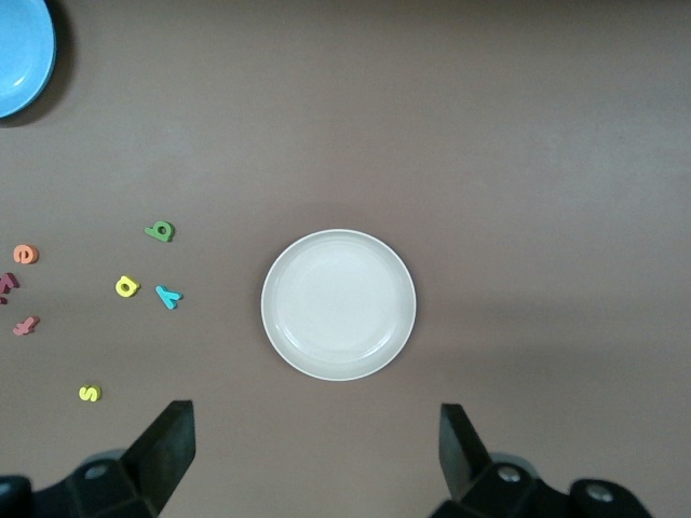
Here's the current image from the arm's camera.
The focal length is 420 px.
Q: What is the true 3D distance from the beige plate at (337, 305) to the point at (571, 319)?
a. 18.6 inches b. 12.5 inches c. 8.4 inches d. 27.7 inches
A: b. 12.5 inches
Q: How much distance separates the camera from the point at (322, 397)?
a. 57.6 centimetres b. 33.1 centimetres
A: a. 57.6 centimetres
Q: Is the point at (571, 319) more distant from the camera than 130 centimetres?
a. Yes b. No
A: b. No
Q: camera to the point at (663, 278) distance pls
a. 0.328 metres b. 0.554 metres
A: b. 0.554 metres
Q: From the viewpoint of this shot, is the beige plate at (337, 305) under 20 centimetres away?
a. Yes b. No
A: b. No
